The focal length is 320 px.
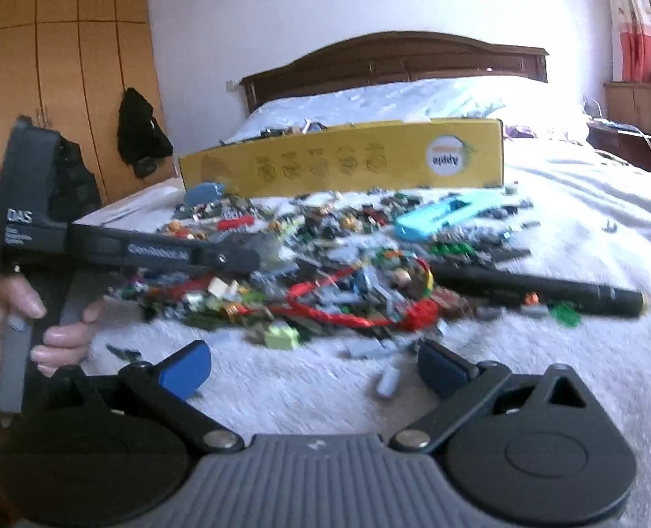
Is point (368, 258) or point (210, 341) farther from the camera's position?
point (368, 258)

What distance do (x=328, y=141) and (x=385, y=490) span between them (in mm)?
434

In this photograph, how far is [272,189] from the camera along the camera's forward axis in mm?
485

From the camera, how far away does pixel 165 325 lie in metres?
0.203

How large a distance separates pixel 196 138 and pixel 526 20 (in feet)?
8.997

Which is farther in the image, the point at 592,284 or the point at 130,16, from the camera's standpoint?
the point at 130,16

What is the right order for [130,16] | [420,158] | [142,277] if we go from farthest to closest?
[130,16], [420,158], [142,277]

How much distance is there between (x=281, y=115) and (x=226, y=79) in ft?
3.081

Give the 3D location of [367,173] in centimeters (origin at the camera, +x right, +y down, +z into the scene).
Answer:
(5.8, -12.3, 43.7)

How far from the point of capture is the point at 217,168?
19.23 inches

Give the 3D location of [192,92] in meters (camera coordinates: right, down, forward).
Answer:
(-1.119, -1.460, 2.360)

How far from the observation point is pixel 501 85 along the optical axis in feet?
3.839

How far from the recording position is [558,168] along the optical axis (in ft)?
1.506

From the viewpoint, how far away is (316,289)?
20.3 centimetres

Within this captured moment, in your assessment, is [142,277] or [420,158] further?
[420,158]

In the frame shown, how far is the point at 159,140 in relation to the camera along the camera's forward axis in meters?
2.273

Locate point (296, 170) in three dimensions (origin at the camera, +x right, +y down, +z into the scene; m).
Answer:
(-0.041, -0.135, 0.460)

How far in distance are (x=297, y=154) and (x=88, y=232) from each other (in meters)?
0.348

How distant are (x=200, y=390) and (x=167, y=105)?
3101 millimetres

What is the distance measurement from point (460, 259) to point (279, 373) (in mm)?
142

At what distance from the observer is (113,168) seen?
6.859 feet

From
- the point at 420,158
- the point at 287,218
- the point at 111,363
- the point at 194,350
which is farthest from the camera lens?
the point at 420,158

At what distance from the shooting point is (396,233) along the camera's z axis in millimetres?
279
